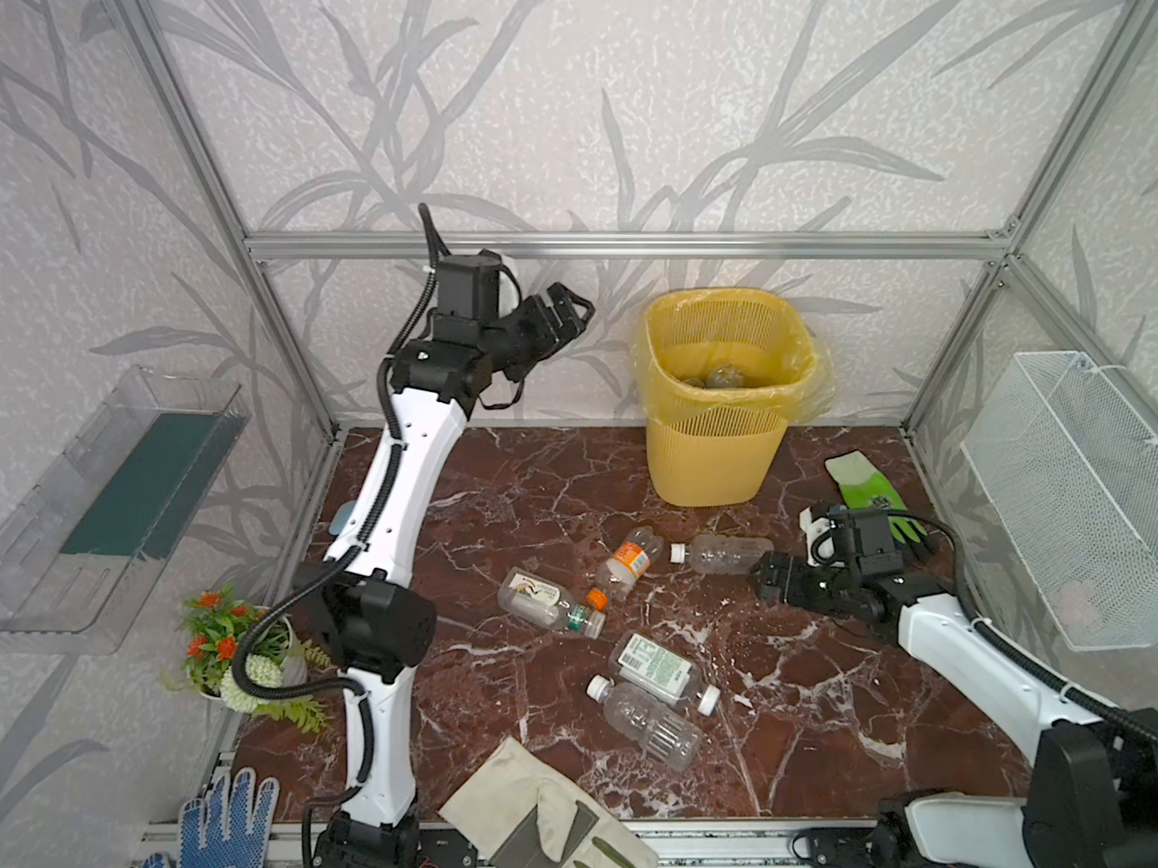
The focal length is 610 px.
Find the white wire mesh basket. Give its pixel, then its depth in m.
(1118, 544), 0.651 m
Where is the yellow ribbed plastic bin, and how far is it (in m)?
(725, 369), 1.078 m
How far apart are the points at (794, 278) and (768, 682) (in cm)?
66.3
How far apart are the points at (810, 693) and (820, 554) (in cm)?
23.9
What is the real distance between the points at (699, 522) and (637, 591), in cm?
18.3
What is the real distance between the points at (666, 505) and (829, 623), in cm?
33.3
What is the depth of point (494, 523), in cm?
109.1
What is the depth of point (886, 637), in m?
0.637
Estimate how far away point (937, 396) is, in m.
1.195
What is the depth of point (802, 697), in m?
0.890
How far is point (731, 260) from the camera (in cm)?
102.4
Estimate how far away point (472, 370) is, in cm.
59.6
